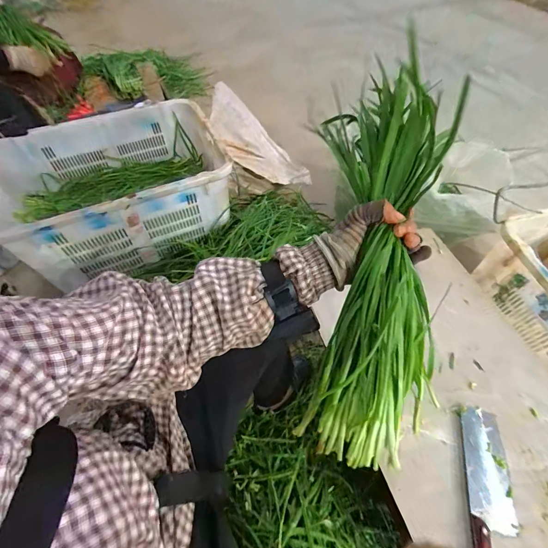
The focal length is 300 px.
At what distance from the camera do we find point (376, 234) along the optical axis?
341 mm

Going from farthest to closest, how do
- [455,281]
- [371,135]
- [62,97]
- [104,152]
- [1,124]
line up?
1. [62,97]
2. [104,152]
3. [1,124]
4. [455,281]
5. [371,135]

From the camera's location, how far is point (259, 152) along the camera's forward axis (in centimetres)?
124.9

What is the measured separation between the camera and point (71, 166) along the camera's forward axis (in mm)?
1041

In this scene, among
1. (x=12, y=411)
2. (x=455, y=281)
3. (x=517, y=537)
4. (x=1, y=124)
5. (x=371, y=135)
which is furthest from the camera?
(x=1, y=124)

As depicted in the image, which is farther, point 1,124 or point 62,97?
point 62,97

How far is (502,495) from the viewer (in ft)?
1.620

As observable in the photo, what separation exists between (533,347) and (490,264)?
0.236m

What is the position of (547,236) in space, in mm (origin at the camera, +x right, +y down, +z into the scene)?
(800, -110, 880)

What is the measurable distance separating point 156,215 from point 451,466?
90.0 centimetres

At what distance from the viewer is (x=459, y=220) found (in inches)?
34.56

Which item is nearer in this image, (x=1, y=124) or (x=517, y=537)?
(x=517, y=537)

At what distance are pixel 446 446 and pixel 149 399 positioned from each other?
51.1 centimetres

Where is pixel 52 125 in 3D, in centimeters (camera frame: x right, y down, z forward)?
(-67.7, -45.5, 92.2)

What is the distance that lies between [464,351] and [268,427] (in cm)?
47.5

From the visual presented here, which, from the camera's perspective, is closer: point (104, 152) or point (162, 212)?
point (162, 212)

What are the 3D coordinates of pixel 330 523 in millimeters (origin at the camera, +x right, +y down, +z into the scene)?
(102, 455, 549)

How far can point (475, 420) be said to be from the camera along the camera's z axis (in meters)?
0.554

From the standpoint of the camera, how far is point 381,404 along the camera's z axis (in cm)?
31.5

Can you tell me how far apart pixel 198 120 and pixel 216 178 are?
0.314 m

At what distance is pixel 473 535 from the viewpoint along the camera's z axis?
1.516ft

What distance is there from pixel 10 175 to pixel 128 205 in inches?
19.02

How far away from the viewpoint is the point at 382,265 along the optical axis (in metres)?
0.329
